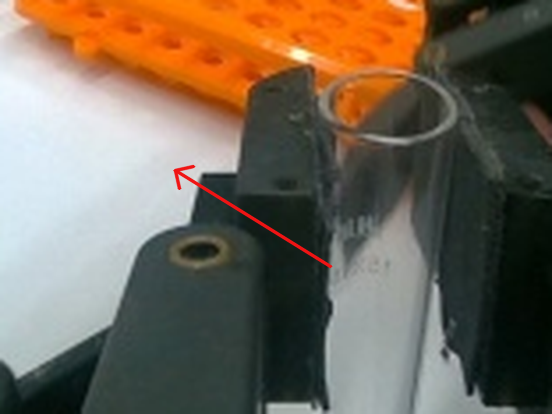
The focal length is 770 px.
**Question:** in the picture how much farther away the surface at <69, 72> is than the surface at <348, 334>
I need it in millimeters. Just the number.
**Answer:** 271

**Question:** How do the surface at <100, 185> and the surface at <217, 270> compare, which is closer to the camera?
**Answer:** surface at <217, 270>

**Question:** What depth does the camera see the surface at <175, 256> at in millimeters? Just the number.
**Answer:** 73

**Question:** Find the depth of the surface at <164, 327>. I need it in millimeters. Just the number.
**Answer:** 64

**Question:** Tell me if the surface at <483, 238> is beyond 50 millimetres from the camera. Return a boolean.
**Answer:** True

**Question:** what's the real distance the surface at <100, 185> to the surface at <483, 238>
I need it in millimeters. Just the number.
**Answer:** 246

